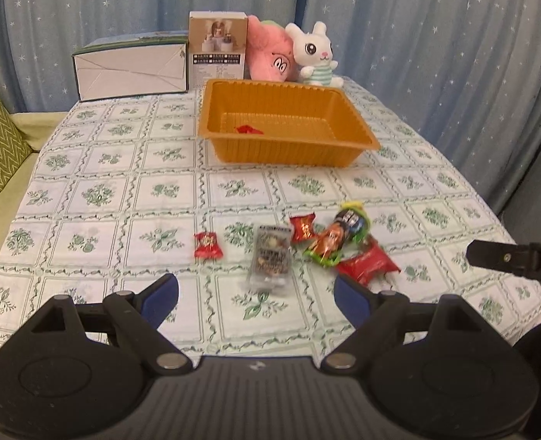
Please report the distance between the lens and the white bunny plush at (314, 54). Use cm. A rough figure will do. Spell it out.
Fifty-nine centimetres.
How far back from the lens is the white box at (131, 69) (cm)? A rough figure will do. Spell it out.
Fifty-two centimetres.
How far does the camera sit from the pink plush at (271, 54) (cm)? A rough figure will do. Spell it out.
Sixty-one centimetres.
